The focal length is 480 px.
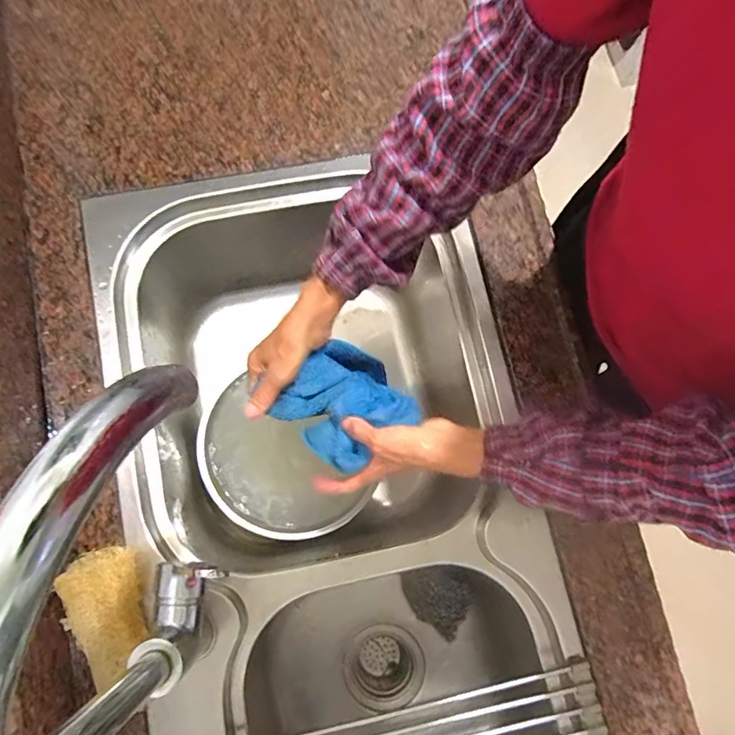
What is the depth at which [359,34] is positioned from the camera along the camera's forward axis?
2.009ft

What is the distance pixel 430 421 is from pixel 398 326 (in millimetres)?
306

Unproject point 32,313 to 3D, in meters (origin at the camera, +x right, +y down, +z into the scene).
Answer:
(-0.354, -0.056, 0.495)

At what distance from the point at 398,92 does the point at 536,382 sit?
14.92 inches

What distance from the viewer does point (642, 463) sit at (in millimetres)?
337

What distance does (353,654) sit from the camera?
623 mm

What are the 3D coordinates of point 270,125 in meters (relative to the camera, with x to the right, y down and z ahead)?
(-0.112, -0.274, 0.572)

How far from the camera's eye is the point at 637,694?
0.452m

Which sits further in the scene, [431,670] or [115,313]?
[431,670]

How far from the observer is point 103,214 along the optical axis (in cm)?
53.0

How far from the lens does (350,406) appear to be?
467 millimetres

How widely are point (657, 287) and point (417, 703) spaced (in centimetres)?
56.5

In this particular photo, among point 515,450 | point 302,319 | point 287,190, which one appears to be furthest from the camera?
point 287,190

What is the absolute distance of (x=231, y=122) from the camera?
0.570m

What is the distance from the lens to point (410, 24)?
0.626m

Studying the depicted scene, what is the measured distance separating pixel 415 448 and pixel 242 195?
1.167 feet

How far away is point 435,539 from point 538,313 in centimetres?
27.0

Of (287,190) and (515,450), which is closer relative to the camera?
(515,450)

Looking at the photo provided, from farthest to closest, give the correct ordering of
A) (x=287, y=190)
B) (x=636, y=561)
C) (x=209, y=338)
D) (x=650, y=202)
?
(x=209, y=338) → (x=287, y=190) → (x=636, y=561) → (x=650, y=202)

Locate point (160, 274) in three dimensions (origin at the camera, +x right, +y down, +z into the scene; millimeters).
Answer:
(-246, -109, 569)

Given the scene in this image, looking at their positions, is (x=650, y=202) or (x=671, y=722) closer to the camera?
(x=650, y=202)

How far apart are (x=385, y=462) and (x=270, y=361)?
14.4cm

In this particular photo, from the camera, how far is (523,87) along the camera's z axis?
330 millimetres
